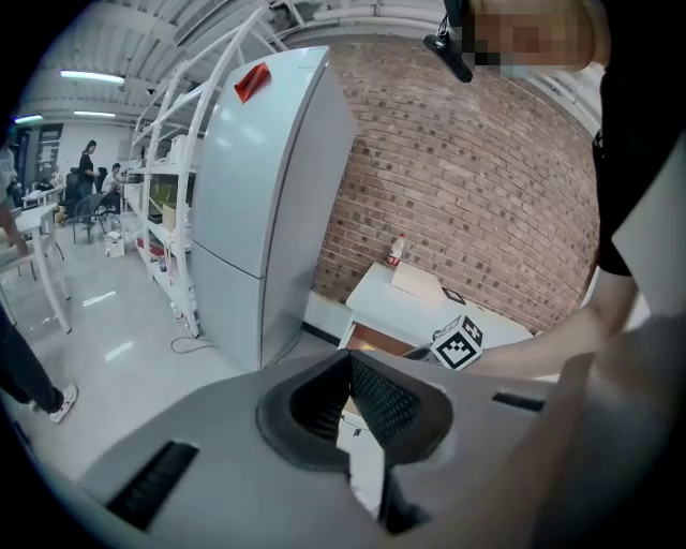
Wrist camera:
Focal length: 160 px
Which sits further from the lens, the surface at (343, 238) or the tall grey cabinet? The surface at (343, 238).
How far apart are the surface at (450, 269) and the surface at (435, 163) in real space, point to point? 25.3 in.
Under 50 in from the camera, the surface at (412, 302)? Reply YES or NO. YES.
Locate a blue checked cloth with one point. Blue checked cloth not visible.
